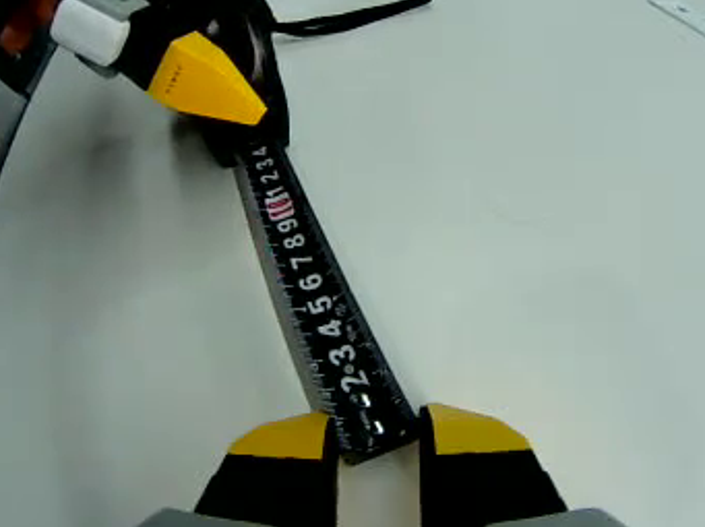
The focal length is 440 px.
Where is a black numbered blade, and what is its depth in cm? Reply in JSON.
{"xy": [350, 385], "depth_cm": 11.8}
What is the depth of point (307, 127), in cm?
22.1
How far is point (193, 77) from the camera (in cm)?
15.8
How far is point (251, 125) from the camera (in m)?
0.193
